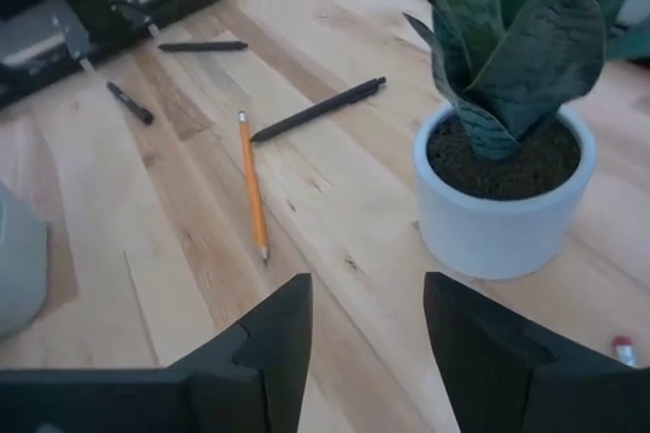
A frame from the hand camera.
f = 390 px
Which has less clearance from the photo's top edge, the orange pencil located at (250, 181) or the long pen located at (319, 108)? the long pen
Camera's-eye view: which sideways move, right or left, would carry the gripper clear of the orange pencil located at (250, 181)? right
Turning the camera which way, left or right, would succeed in moving the white pot located at (498, 206) toward the centre of the frame? right
